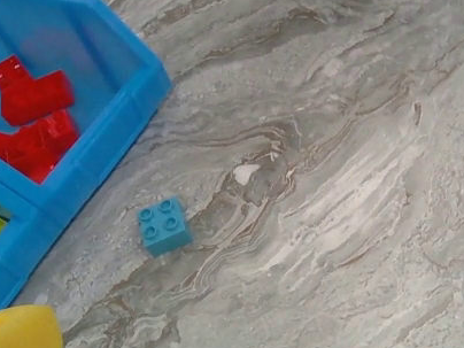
In camera coordinates, the small light blue lego has a depth of 323 millimetres.
The small light blue lego is approximately 33 millimetres in width.
